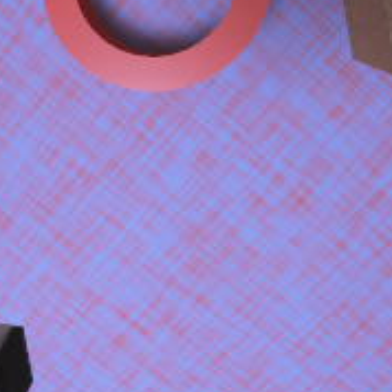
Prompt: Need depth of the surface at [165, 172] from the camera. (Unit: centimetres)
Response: About 31.0 cm from the camera.

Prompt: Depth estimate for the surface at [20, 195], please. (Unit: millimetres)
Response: I'd estimate 321 mm.

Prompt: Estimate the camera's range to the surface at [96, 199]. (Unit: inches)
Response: Maybe 12.5 in.

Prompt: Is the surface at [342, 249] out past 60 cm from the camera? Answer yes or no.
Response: no

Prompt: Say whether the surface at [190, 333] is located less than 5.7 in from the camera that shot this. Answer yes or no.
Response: no

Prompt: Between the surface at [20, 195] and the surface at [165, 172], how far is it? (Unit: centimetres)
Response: 8.4 cm or so.

